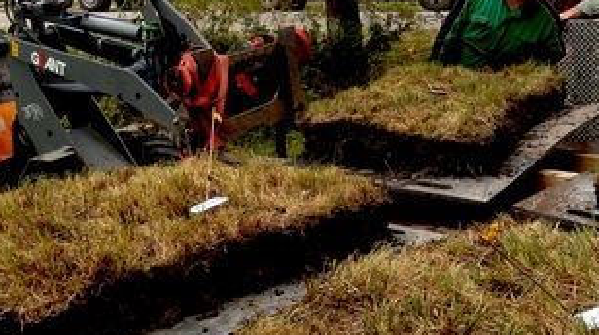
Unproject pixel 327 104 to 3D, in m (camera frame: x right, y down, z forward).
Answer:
(0.11, -0.26, 4.41)

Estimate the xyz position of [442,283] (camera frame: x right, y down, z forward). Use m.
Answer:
(0.36, 0.29, 2.69)

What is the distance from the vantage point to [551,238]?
9.88 ft

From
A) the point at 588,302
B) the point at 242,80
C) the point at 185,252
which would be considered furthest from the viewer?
the point at 242,80

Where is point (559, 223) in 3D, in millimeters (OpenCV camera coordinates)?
(828, 177, 3450)

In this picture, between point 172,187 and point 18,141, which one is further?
point 18,141

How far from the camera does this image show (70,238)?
10.5 ft

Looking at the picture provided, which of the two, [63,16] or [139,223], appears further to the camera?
[63,16]

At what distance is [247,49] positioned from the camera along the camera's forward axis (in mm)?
6287

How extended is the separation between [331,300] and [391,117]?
5.06 feet

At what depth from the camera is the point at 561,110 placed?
15.2 ft

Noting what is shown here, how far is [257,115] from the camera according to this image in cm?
615

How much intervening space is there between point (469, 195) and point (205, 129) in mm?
2561

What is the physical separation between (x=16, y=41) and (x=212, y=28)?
3.29 meters

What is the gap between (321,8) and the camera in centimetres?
993

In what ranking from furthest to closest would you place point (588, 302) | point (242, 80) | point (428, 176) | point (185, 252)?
1. point (242, 80)
2. point (428, 176)
3. point (185, 252)
4. point (588, 302)

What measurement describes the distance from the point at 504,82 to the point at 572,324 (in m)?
2.05

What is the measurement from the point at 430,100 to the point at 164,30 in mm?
2541

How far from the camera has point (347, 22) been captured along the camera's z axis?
956cm

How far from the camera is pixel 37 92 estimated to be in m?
6.52

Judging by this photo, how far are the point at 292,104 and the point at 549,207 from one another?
2.90m

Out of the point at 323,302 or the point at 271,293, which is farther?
the point at 271,293

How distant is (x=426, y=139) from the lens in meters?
3.94
